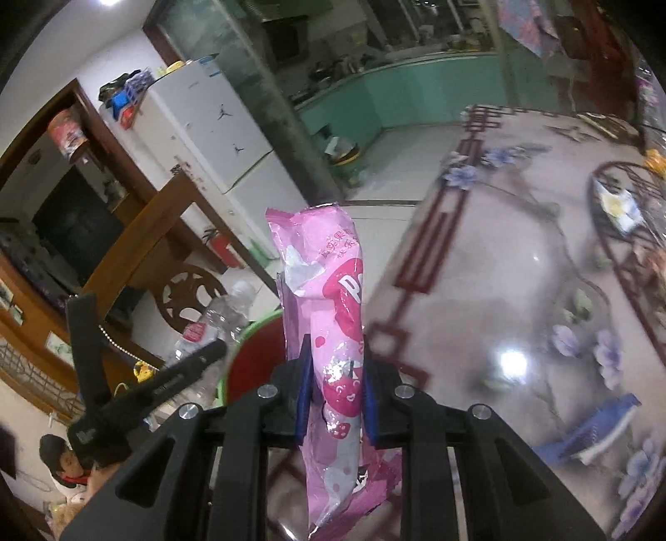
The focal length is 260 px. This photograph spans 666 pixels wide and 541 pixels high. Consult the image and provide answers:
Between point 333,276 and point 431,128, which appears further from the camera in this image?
point 431,128

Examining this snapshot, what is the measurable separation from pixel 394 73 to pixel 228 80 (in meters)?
1.60

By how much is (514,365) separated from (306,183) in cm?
191.5

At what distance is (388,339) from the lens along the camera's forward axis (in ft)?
0.75

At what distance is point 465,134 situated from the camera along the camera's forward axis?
402mm

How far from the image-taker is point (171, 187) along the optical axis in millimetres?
468

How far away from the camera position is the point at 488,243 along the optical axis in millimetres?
239

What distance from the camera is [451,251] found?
25.6 cm

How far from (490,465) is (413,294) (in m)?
0.21

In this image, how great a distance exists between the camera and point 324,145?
1859 mm

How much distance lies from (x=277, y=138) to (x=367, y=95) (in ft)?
4.39

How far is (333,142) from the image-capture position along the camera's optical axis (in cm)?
175.4

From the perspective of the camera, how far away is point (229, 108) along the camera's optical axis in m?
1.19

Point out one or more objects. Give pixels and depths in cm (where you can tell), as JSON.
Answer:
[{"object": "fridge", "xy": [207, 137], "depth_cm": 115.0}, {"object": "bottle", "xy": [217, 325], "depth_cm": 24.0}, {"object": "glossy floral cloth", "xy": [520, 271], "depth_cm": 20.3}, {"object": "person", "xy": [62, 462]}, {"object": "bin", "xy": [249, 354], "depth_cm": 42.5}, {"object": "pink snack wrapper", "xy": [328, 325], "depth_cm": 9.7}]

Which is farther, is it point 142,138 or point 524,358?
point 142,138

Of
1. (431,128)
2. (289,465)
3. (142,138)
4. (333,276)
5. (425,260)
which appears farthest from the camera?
(431,128)

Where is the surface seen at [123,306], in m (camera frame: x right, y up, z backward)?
(-2.668, -0.319, -2.419)

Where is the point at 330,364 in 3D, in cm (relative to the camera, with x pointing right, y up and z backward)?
(-0.1, -3.1, -9.1)
